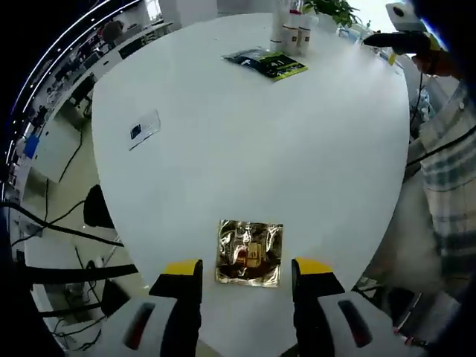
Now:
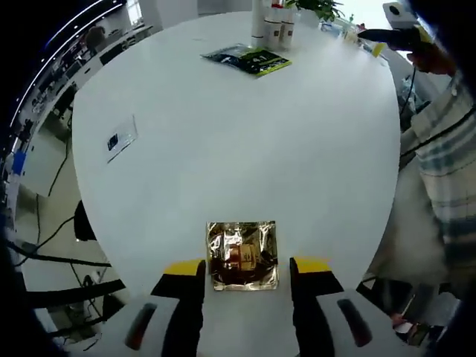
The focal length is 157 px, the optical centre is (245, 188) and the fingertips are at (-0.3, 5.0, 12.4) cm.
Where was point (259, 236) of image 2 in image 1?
[267, 237]
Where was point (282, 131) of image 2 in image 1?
[295, 134]
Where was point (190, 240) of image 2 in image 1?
[200, 235]
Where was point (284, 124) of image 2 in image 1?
[297, 128]
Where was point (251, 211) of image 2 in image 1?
[261, 212]
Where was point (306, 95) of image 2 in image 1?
[319, 101]
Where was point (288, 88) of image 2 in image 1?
[303, 93]
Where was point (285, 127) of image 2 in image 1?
[298, 131]
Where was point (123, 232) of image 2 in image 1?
[139, 219]
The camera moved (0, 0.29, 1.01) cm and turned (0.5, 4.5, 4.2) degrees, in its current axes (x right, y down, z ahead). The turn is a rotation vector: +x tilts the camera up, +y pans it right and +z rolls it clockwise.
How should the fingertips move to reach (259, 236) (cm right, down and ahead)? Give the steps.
Match in image 1: (267, 237)
Lens distortion: small
With the camera's turn undone = (267, 237) rotated by (-0.5, -4.5, -4.2) degrees = (258, 237)
Shift in x = 258 - 259 = -1 px, too small to triangulate
Depth by eye: about 13.3 cm
Right of the camera: about 1.3 cm
Down from the camera: about 4.3 cm
From the fingertips = (right, down, depth) - fingertips = (1.3, 4.3, 13.3) - (-0.3, 5.0, 12.4) = (1.6, -0.7, 0.9) cm
If I closed now, would that point be between the fingertips? maybe
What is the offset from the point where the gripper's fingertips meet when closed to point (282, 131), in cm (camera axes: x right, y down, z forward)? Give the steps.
Match in image 1: (295, 134)
Lens distortion: small
With the camera's turn undone = (295, 134) rotated by (-0.5, -4.5, -4.2) degrees = (278, 134)
Shift in x = 278 - 282 = -4 px, too small to triangulate
Depth by eye: about 17.0 cm
Right of the camera: about 4.3 cm
Down from the camera: about -6.6 cm
From the fingertips = (right, down, depth) - fingertips = (4.3, -6.6, 17.0) - (-0.3, 5.0, 12.4) = (4.6, -11.6, 4.6) cm
If I closed now, would that point be between the fingertips? no
